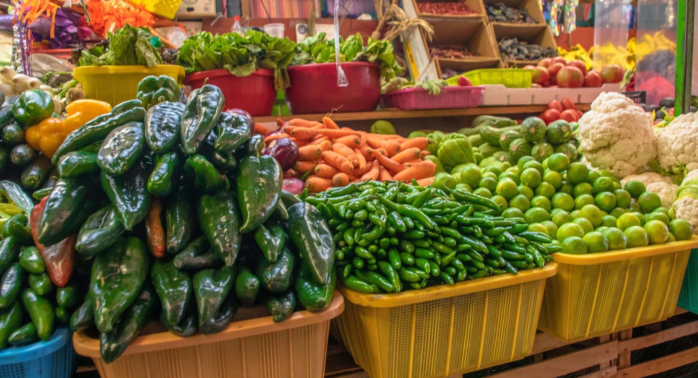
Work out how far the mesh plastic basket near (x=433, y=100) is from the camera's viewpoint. about 1.78 metres
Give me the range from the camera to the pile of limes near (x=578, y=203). about 1.18 metres
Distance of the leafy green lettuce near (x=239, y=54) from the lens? about 1.53 metres
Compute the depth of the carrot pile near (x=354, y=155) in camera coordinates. about 1.48 metres
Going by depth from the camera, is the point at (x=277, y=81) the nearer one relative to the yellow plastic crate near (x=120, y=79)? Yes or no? no
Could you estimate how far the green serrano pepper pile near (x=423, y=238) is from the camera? about 0.93 metres
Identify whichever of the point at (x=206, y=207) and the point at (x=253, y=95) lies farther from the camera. the point at (x=253, y=95)
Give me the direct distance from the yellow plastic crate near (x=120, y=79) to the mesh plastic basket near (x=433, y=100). about 0.94 metres
